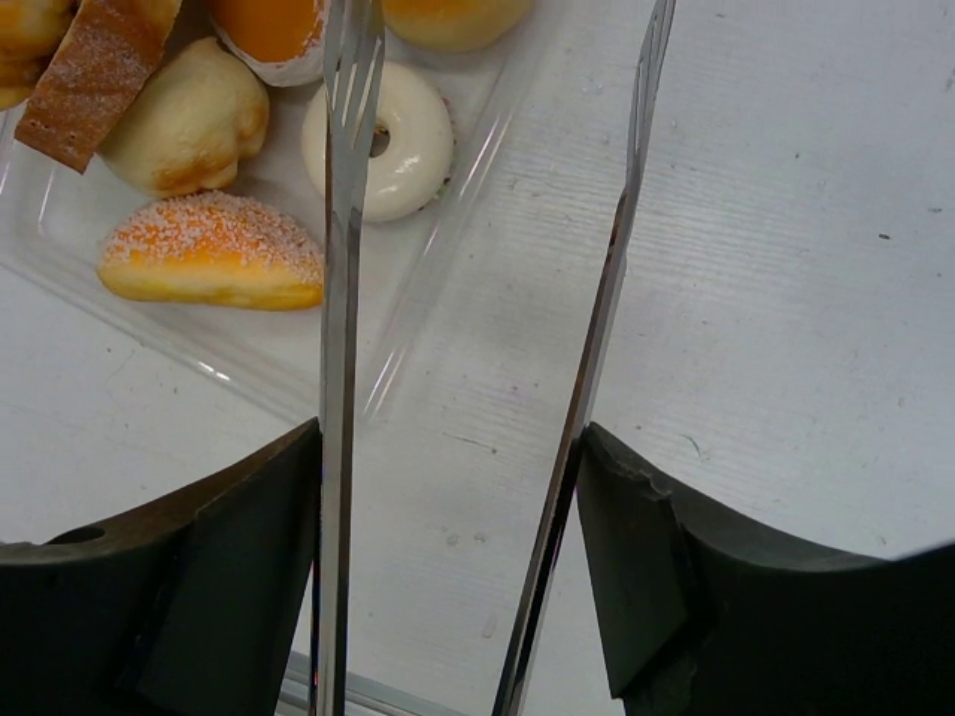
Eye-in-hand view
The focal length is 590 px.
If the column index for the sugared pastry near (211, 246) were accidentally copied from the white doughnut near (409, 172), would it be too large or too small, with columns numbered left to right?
too large
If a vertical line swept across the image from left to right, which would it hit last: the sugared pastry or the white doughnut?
the white doughnut
